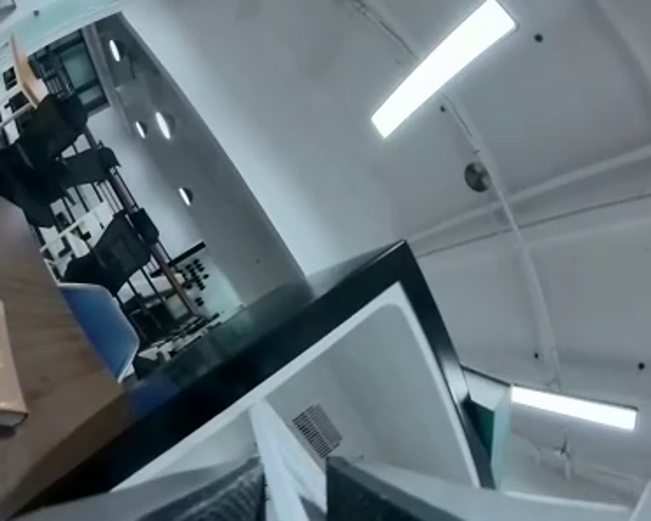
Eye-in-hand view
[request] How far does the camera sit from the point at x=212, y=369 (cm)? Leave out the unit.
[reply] 11
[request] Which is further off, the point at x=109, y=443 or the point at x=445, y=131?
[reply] point at x=445, y=131
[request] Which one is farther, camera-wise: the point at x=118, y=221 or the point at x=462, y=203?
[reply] point at x=462, y=203
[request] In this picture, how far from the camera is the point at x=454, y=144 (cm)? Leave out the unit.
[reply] 237
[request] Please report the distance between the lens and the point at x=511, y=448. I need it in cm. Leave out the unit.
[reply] 246
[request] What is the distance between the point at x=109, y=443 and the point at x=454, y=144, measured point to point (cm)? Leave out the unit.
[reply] 289
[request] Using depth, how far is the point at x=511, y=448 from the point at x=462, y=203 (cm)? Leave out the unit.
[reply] 305
